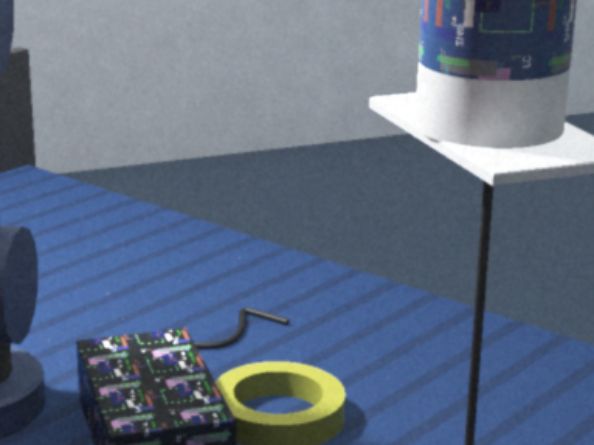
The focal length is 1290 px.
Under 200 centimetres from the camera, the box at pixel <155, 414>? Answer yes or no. Yes
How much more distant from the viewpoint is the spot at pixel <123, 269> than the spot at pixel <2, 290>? 39.0 centimetres
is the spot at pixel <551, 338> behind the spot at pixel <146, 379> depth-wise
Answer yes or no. Yes
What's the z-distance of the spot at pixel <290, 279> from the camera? 136.9 centimetres
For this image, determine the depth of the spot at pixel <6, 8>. 97.6 centimetres
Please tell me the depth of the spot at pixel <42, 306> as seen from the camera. 129.4 centimetres
